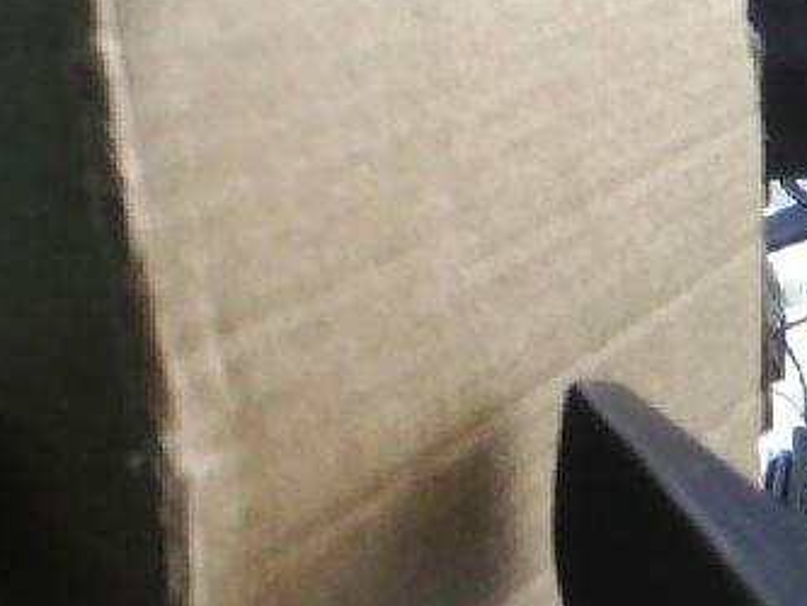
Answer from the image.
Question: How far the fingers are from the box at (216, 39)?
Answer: Roughly 4.8 centimetres.

